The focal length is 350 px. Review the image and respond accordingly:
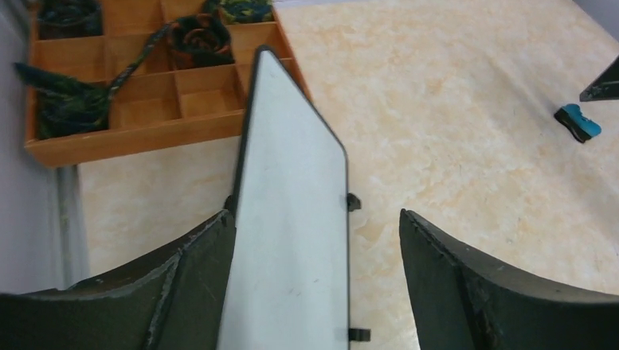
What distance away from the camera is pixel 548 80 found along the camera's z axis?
0.662m

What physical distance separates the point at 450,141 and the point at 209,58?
384mm

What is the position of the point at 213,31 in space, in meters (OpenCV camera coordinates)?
(-0.142, -0.213, 0.509)

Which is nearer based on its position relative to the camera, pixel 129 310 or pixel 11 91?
pixel 129 310

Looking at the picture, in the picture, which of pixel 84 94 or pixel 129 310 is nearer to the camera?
pixel 129 310

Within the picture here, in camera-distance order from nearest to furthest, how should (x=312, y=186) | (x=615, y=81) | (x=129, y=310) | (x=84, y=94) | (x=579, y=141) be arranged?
1. (x=129, y=310)
2. (x=312, y=186)
3. (x=84, y=94)
4. (x=615, y=81)
5. (x=579, y=141)

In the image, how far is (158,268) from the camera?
86 millimetres

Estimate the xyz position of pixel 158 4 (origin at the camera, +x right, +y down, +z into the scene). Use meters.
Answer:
(-0.240, -0.272, 0.549)

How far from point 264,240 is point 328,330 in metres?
0.131

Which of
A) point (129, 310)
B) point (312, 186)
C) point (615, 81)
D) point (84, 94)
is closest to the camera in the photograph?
point (129, 310)

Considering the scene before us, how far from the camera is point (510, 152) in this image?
551mm

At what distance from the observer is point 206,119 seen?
442mm

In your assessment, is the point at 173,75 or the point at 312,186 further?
the point at 173,75

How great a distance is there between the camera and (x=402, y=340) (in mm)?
386

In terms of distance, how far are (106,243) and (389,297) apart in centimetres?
33.3

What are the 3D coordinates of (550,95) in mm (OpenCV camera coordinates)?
(459, -151, 639)

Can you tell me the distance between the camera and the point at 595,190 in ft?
1.765

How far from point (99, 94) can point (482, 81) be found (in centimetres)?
61.7

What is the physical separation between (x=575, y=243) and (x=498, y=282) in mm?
540

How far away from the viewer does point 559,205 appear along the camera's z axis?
0.513m

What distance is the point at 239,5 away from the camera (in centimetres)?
56.3

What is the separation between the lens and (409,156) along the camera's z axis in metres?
0.518
